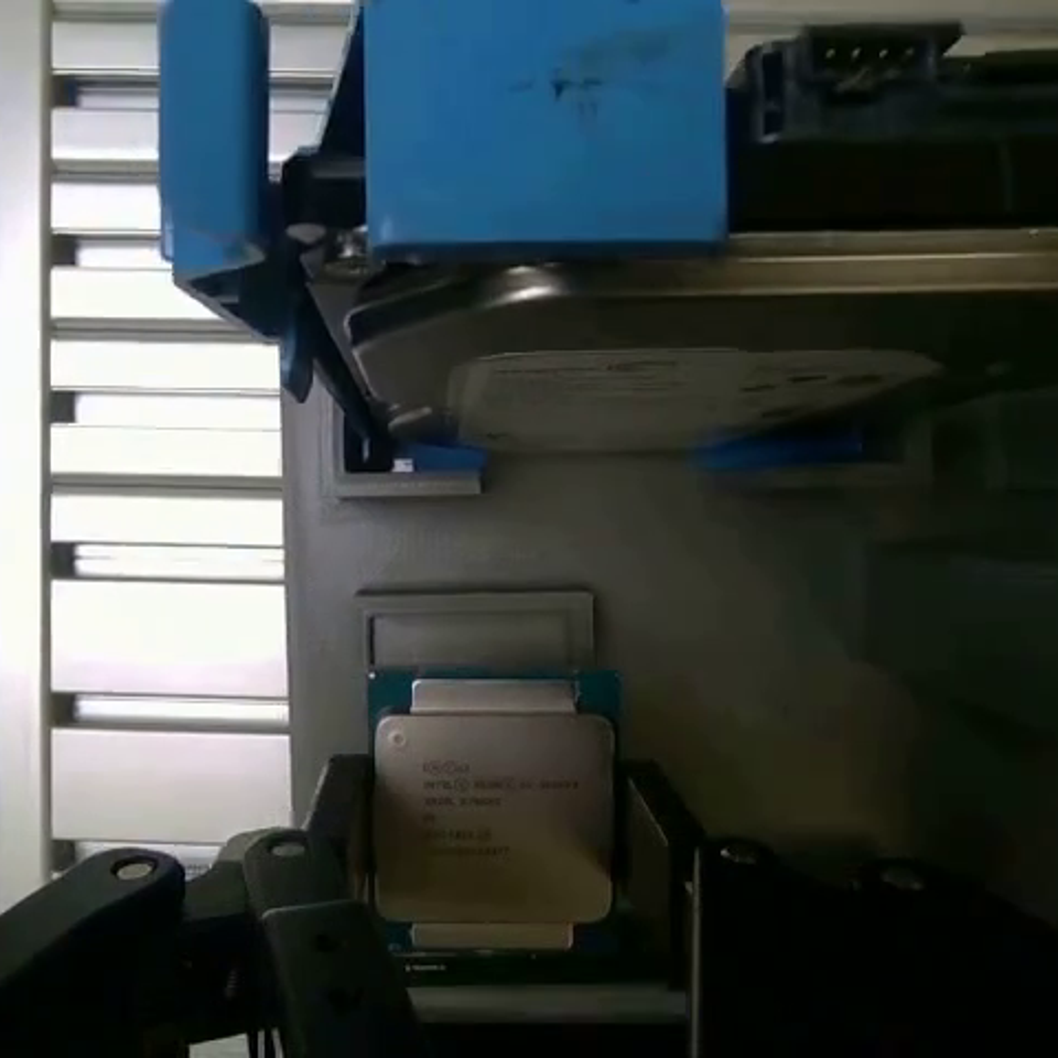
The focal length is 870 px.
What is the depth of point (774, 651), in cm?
21.7
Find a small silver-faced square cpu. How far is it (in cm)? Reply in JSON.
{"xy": [492, 810], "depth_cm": 14.0}
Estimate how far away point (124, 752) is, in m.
0.231
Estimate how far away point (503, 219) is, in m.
0.061
